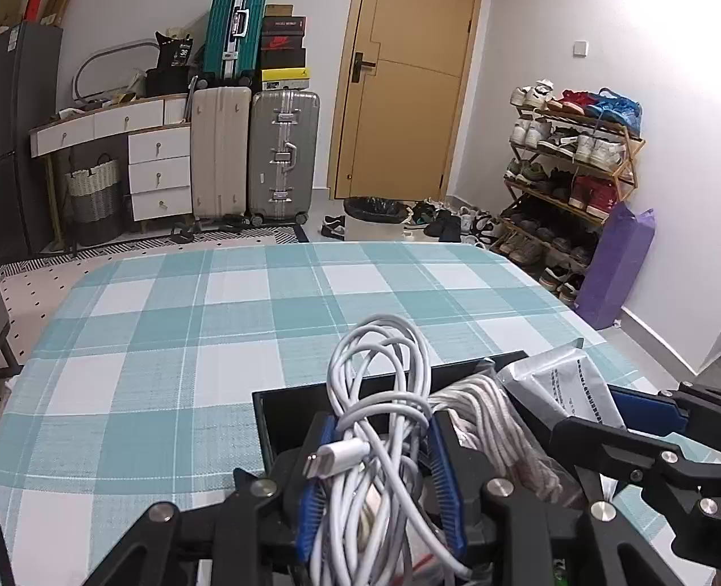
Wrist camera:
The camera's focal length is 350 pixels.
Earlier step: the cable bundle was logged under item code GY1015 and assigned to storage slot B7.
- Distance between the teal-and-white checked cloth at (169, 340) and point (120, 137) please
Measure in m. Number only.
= 1.85
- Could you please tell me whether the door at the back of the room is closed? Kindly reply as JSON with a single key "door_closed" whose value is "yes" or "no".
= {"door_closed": "yes"}
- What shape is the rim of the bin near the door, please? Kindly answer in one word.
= Round
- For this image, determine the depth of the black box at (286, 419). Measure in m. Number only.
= 0.17
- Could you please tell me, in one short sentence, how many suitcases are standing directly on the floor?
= Two suitcases are standing directly on the floor.
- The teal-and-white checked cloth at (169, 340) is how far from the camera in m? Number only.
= 0.30
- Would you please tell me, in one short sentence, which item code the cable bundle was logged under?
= The cable bundle was logged under item code GY1015.
